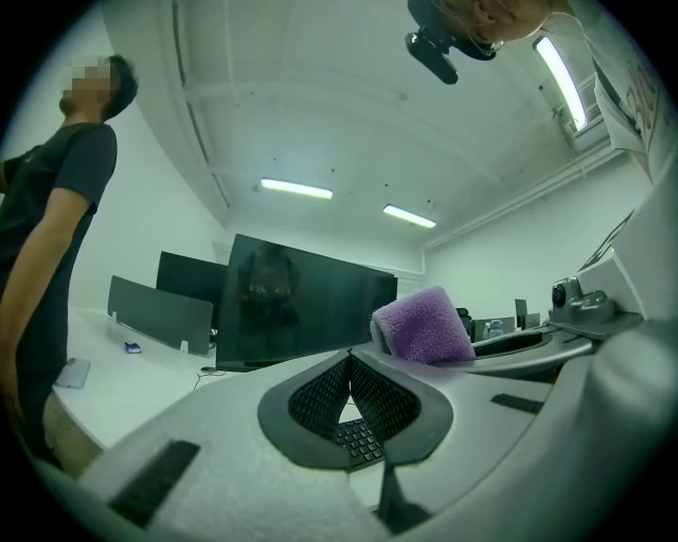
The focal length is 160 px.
Q: What's the depth of the spot at [228, 308] in this frame?
(A) 0.3 m
(B) 1.2 m
(C) 0.6 m
(D) 0.2 m
A: A
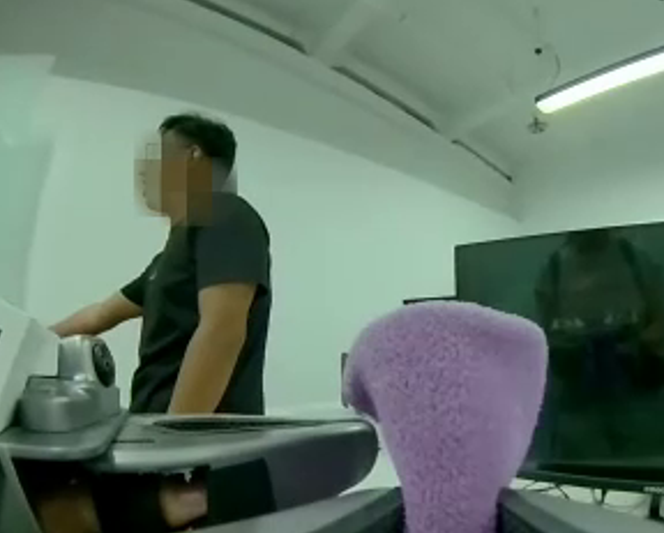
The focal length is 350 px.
Q: What's the depth of the spot at [314, 49] in this frame?
(A) 19.9 m
(B) 10.5 m
(C) 2.9 m
(D) 5.5 m
A: C
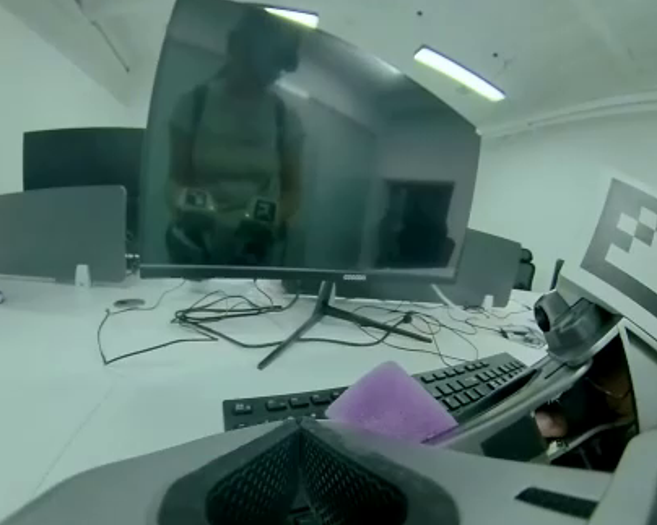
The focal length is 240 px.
Q: What's the depth of the spot at [116, 446] in this frame? No need to be exact.
A: 0.1 m
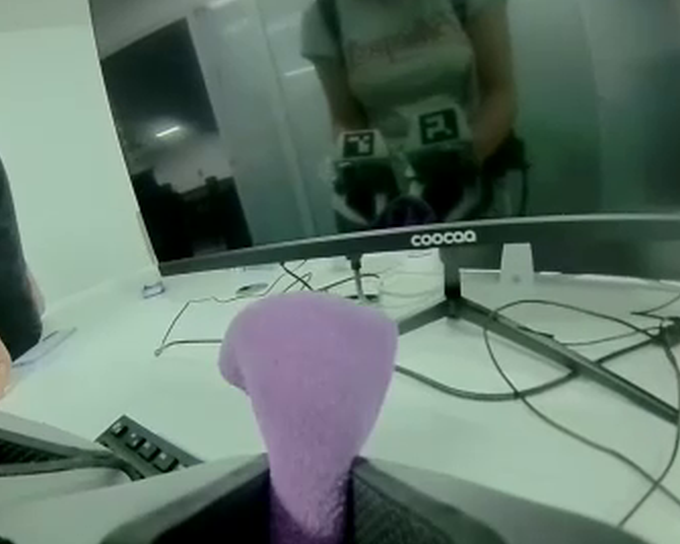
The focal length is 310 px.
Q: What's the depth of the spot at [526, 372] in this frame?
(A) 0.8 m
(B) 1.7 m
(C) 0.2 m
(D) 0.4 m
A: C
